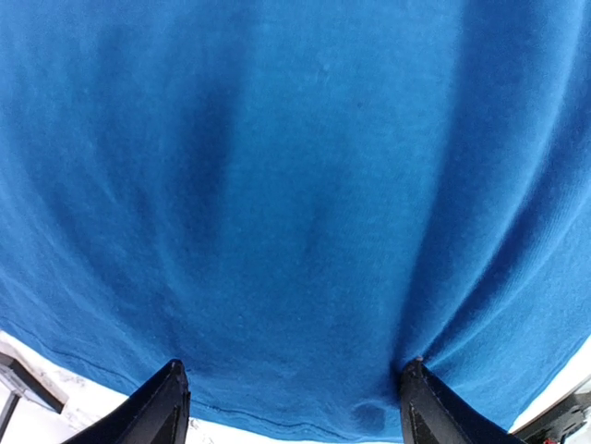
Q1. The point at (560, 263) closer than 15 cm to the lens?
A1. yes

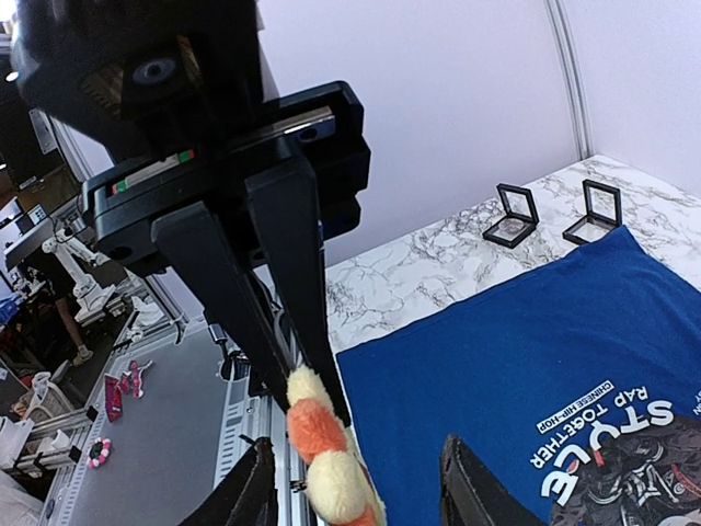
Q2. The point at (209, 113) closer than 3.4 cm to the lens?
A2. no

